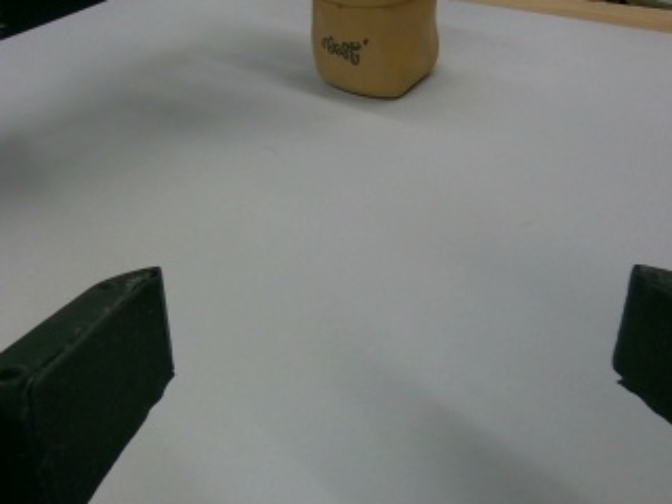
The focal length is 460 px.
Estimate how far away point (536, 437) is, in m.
0.139
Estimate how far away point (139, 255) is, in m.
0.224
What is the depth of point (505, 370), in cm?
15.6
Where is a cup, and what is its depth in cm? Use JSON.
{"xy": [374, 47], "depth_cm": 27.0}
